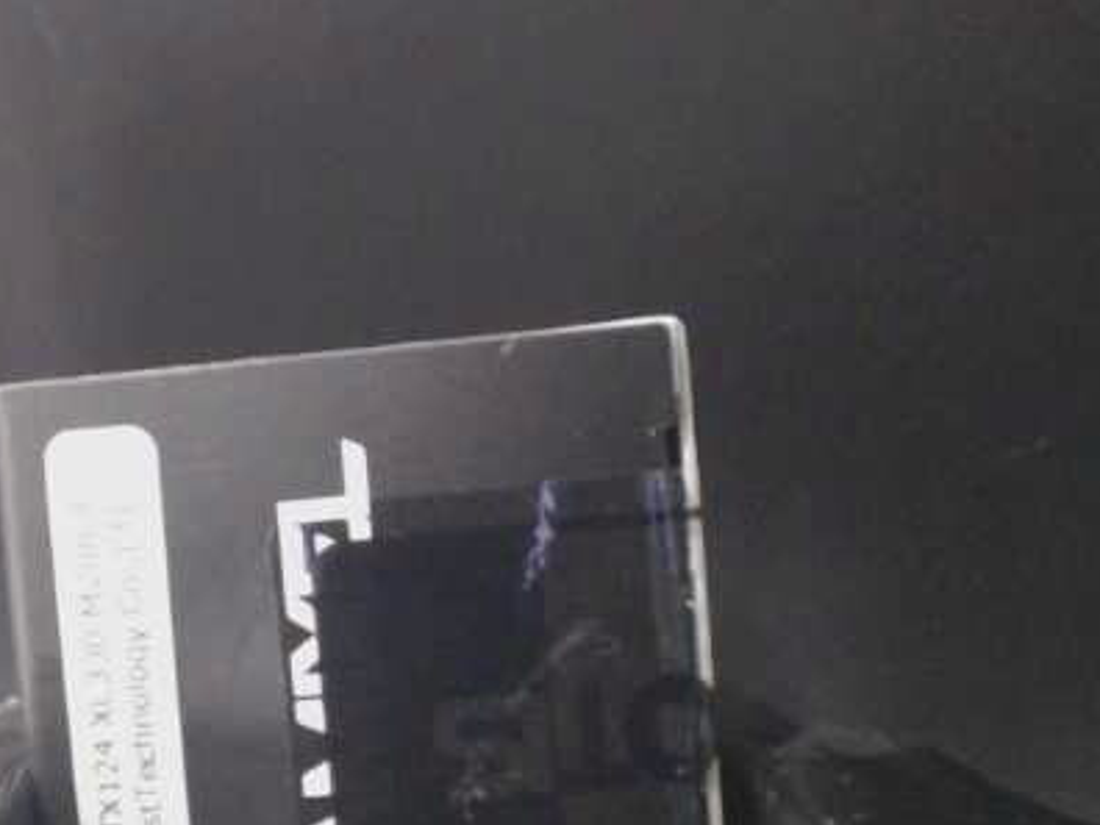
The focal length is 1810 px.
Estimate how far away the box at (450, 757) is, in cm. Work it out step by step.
Real size ~ 4.7 cm
Endpoints: (40, 799), (709, 732)
Size in the image = sqrt((709 - 40)**2 + (799 - 732)**2) = 672 px
Depth = focal length * real size / size in the image = 1810 * 4.7 / 672 = 12.7 cm
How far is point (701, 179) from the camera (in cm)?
20.7
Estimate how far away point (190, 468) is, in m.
0.124
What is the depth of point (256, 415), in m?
0.123
